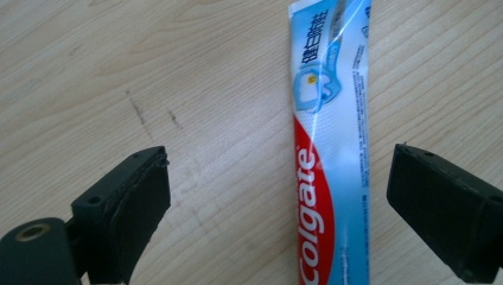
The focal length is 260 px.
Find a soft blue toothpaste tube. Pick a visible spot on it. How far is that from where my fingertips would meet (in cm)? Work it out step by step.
Where the fingertips would meet: at (273, 159), depth ≈ 11.4 cm
Soft blue toothpaste tube: at (329, 23), depth ≈ 15.2 cm
Ahead = object depth − fingertip depth = 15.2 − 11.4 = 3.8 cm
Right of the fingertips ≈ 3.6 cm
Down from the fingertips ≈ -7.8 cm
Distance = √(ahead² + right² + down²) = √(3.8² + 3.6² + (-7.8)²) = 9.4 cm
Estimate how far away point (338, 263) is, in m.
0.135
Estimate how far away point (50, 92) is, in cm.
19.8
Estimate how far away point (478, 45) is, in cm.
16.7
